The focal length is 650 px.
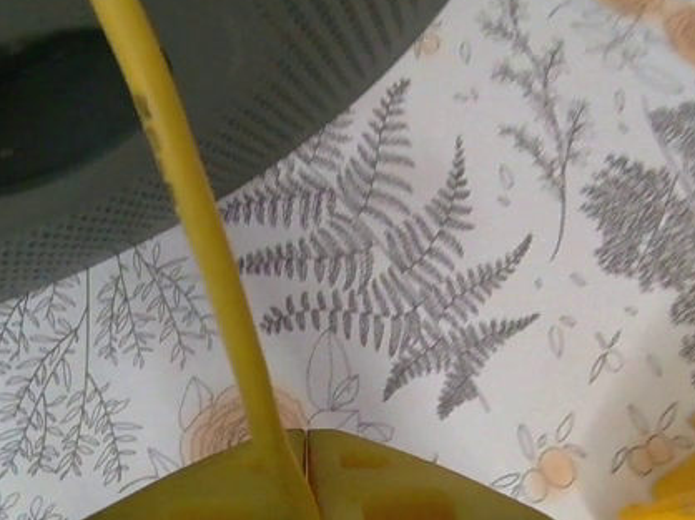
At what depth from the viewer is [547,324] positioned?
0.758 ft

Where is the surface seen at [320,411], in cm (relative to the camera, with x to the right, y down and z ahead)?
(-0.9, 4.8, 21.1)

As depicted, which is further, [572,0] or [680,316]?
[572,0]

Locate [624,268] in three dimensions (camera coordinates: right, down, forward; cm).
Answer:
(9.9, 0.3, 24.1)

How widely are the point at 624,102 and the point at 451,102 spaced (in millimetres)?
70

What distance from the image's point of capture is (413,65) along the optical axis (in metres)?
0.243

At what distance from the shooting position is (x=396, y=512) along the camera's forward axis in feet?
0.245

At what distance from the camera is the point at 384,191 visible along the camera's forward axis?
0.230 meters

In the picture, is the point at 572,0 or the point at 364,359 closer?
the point at 364,359

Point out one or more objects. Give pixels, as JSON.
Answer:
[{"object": "thin yellow cable", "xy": [160, 113]}]

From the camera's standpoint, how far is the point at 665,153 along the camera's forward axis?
0.255 m

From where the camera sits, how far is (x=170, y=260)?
0.691 feet

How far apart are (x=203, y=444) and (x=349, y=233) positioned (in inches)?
3.28

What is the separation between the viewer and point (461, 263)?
0.754 feet

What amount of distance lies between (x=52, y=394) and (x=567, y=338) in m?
0.171

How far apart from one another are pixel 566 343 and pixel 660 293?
1.65 inches

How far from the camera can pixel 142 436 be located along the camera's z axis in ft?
0.653
